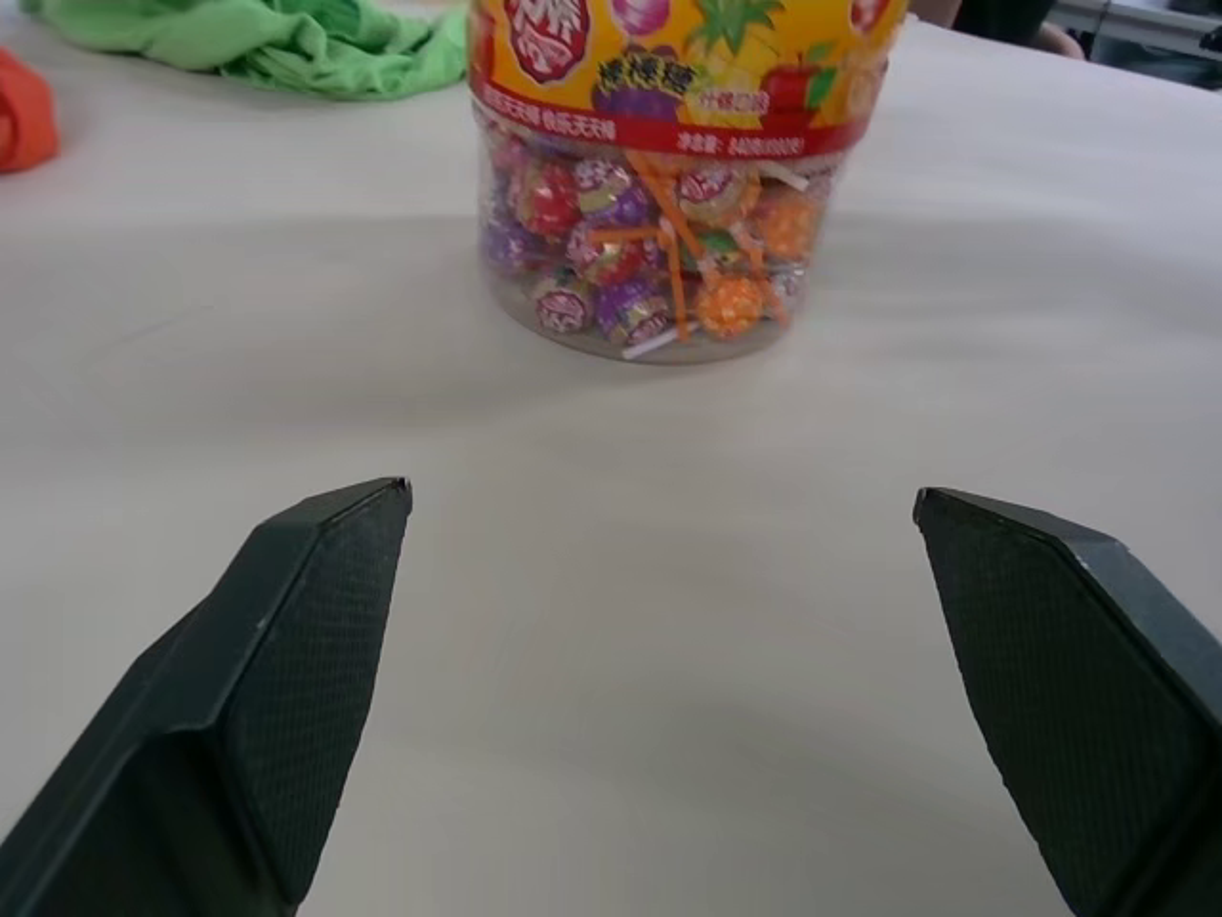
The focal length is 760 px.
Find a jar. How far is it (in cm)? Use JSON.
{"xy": [669, 138], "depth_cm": 21.1}
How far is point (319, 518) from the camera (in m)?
0.078
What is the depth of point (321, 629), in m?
0.071
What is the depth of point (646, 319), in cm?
25.2
